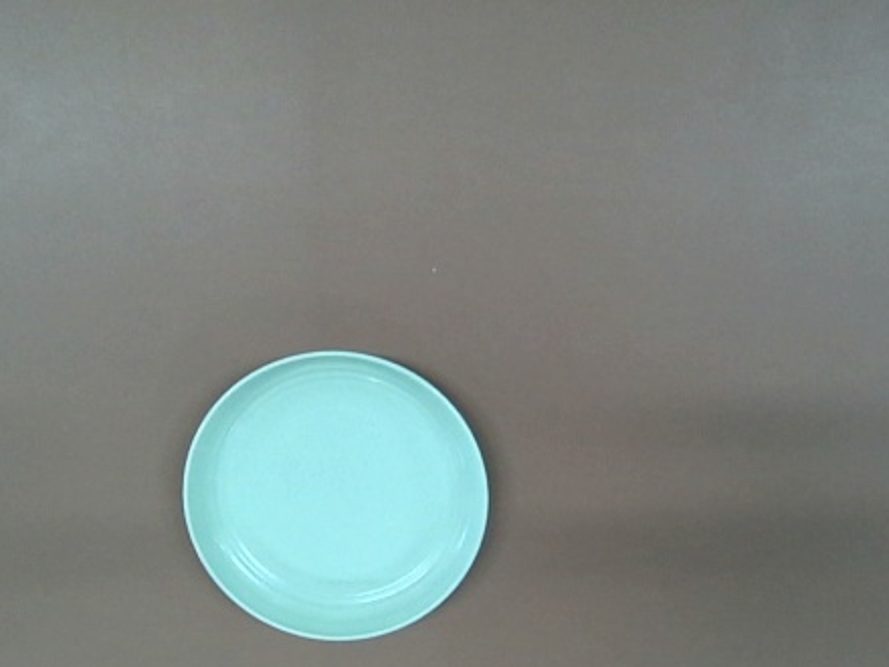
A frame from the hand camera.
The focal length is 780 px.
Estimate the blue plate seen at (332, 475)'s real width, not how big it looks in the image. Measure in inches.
7.8 inches
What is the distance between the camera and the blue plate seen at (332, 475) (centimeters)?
52.8 centimeters
